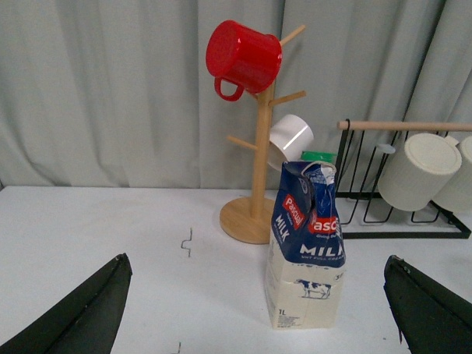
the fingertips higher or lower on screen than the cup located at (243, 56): Lower
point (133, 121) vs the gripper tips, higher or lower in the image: Higher
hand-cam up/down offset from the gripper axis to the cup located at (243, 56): Up 1.1 inches
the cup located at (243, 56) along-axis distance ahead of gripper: 11.8 inches
